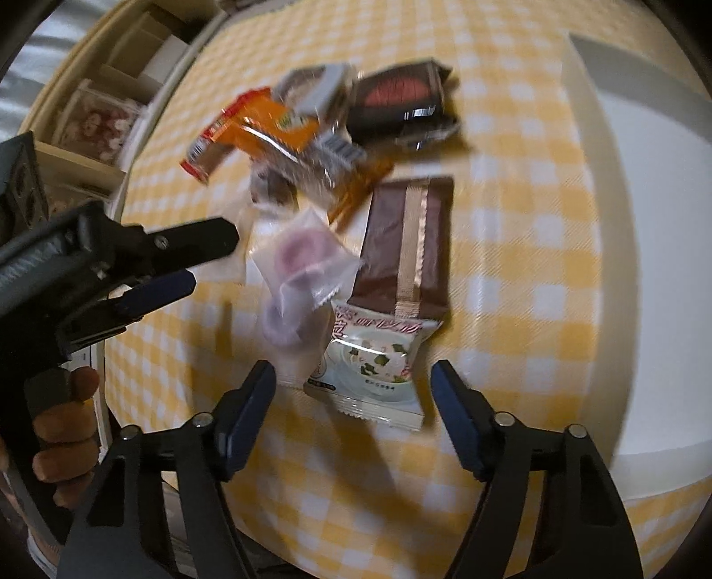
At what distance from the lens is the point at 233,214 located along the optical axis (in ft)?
0.710

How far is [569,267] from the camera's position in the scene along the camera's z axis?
11.2cm

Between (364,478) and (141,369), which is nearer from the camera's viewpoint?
(364,478)

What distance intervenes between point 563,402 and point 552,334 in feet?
0.127

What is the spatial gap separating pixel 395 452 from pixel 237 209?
22.0cm

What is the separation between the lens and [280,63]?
9.27 inches

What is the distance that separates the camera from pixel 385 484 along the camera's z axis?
140mm

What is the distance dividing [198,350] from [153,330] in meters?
0.089

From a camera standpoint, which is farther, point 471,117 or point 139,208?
point 139,208

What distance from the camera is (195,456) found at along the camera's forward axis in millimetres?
59

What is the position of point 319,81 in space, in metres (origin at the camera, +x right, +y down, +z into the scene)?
(-0.025, -0.174, 0.176)

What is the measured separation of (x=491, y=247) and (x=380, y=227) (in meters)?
0.064

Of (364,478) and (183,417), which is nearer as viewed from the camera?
(364,478)

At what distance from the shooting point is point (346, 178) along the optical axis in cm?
15.4

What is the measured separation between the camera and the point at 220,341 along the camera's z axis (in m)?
0.205

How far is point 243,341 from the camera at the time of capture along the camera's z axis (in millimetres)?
195

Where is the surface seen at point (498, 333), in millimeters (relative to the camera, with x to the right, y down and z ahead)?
(77, 20, 127)

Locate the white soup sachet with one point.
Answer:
(378, 365)
